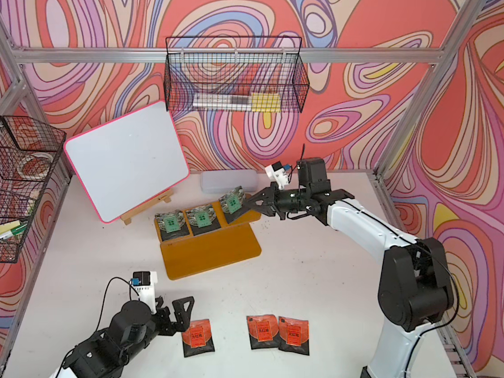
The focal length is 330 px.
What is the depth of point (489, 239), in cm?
77.8
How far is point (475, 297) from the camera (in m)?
0.826
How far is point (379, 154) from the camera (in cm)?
120.9
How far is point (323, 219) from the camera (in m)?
0.699
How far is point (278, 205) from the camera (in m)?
0.810
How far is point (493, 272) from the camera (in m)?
0.767
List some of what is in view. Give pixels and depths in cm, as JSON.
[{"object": "yellow sticky notes block", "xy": [271, 100], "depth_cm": 92.9}, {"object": "wooden whiteboard easel stand", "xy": [165, 197], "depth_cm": 110.0}, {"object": "tape roll in basket", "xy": [47, 157], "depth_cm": 89.2}]
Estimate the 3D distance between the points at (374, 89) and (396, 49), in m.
0.127
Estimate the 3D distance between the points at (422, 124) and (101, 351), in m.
1.094
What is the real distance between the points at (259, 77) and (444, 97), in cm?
53.4
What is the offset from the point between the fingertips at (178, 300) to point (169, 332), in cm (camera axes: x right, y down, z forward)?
-0.9, 3.8, -10.1
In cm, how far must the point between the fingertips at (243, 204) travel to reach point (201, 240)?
14.8
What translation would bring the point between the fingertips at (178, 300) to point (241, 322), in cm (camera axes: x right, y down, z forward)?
16.1, 8.0, 7.5
